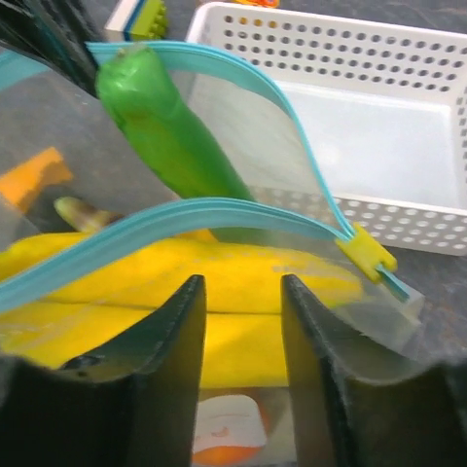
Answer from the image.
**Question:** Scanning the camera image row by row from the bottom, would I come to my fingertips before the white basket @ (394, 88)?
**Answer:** Yes

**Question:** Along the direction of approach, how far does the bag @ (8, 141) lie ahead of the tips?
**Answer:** 26.3 centimeters

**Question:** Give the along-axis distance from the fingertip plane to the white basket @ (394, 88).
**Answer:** 33.2 centimeters

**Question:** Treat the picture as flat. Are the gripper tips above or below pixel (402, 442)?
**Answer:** Above

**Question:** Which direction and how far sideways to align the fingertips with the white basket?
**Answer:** Right 16.1 centimeters

